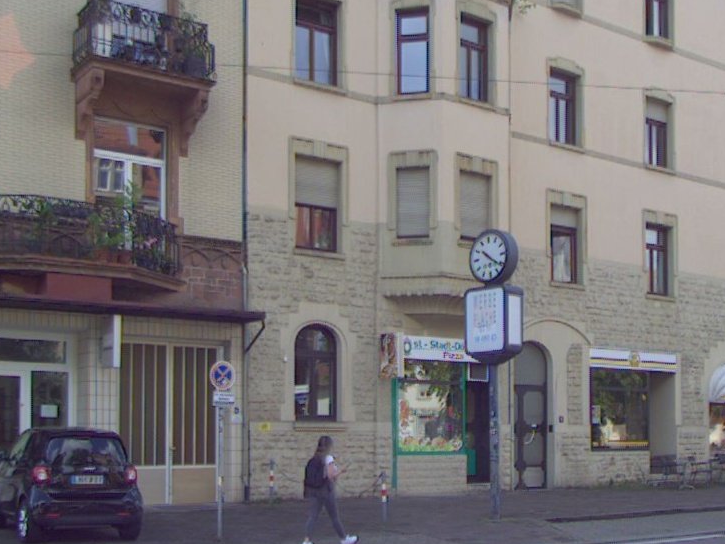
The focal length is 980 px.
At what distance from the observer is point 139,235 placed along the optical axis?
1813 centimetres

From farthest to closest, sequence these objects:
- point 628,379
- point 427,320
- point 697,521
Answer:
point 628,379, point 427,320, point 697,521

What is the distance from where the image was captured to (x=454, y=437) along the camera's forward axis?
22.8 metres

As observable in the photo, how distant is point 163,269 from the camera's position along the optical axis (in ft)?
62.1

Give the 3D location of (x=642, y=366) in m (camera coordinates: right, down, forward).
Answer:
(8.08, 2.64, 28.62)

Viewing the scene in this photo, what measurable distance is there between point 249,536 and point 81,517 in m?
2.37

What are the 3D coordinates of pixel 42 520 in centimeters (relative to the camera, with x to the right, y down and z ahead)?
(-429, 319, 1281)

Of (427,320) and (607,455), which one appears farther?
(607,455)

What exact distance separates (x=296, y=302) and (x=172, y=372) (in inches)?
122

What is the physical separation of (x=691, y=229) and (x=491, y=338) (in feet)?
44.7

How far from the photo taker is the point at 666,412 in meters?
27.9

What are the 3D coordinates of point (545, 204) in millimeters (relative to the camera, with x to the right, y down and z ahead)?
(4707, -1629, 26012)

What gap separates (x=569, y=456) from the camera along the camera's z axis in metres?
25.2

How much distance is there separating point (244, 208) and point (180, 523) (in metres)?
7.53

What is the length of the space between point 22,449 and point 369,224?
10.6 meters

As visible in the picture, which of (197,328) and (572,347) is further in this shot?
(572,347)

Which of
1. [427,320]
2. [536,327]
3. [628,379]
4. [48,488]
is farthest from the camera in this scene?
[628,379]

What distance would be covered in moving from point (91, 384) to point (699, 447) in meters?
18.4

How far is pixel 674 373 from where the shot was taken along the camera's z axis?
28.2m

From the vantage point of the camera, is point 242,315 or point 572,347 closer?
point 242,315

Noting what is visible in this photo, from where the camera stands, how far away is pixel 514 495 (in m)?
20.4

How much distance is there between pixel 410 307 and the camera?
73.2ft

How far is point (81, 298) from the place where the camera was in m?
17.2
